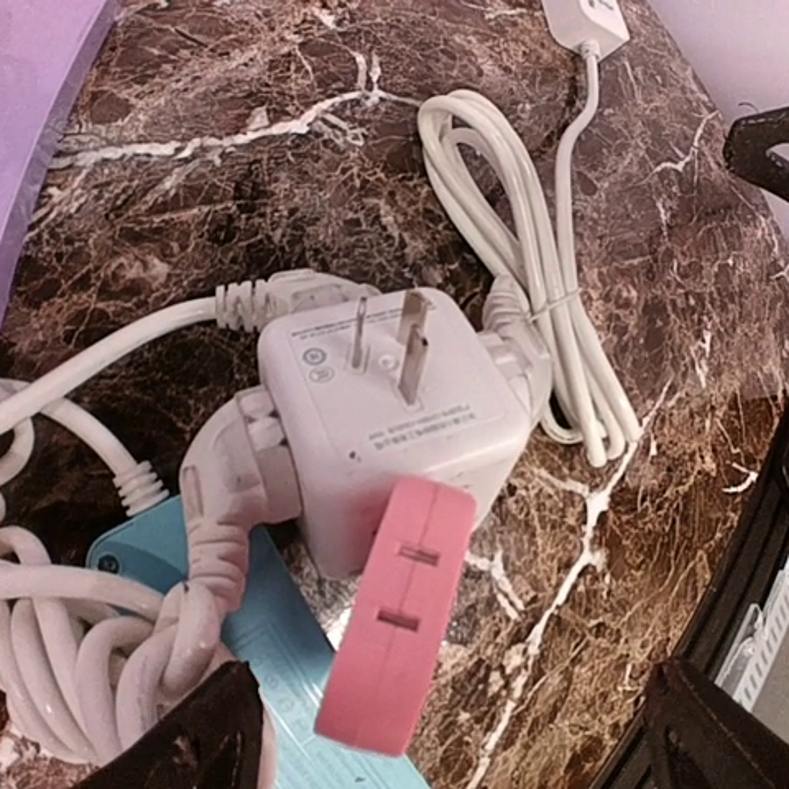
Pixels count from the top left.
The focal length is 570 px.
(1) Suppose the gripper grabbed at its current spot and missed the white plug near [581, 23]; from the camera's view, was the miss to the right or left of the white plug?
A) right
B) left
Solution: B
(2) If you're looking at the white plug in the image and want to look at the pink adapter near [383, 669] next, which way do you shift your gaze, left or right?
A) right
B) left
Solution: B
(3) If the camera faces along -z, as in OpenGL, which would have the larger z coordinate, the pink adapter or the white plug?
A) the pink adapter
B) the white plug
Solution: A
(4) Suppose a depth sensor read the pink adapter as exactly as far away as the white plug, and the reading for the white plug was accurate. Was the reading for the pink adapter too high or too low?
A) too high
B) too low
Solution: A
